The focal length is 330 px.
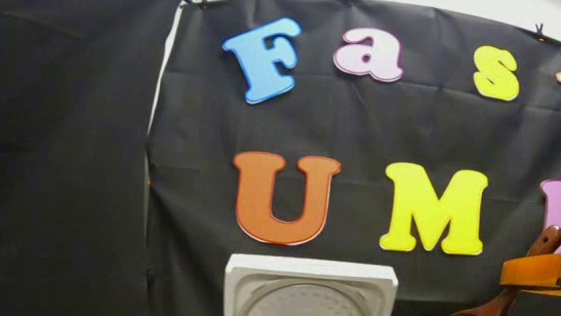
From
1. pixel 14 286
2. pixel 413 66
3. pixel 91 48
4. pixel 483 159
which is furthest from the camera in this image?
pixel 413 66

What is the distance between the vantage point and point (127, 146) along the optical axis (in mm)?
916

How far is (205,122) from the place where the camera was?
3.417 ft

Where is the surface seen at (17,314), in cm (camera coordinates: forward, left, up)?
(49.3, 62.4, -36.3)

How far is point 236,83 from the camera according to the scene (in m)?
1.071

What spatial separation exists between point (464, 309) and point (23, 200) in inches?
49.69

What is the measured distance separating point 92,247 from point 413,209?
927 millimetres

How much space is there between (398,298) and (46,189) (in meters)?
1.019

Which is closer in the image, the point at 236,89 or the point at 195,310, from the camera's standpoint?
the point at 195,310

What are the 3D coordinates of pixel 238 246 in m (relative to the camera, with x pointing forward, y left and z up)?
(0.938, 0.128, -0.298)

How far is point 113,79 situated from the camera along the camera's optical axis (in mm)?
856

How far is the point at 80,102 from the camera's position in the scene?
2.458 feet

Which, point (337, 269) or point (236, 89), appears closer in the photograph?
point (337, 269)

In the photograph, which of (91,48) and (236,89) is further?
(236,89)

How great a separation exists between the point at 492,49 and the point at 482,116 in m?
0.324

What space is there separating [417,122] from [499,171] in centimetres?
32.1

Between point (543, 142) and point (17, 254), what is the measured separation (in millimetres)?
1528

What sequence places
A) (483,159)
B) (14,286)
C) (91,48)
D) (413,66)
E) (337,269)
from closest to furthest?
(337,269) → (14,286) → (91,48) → (483,159) → (413,66)

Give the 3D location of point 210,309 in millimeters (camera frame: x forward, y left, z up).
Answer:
(904, 225, -527)

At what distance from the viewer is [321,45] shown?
105.0 cm

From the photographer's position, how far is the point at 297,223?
3.076 ft

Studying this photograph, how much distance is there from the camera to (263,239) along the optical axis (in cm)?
93.6

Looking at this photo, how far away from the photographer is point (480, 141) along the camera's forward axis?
35.65 inches
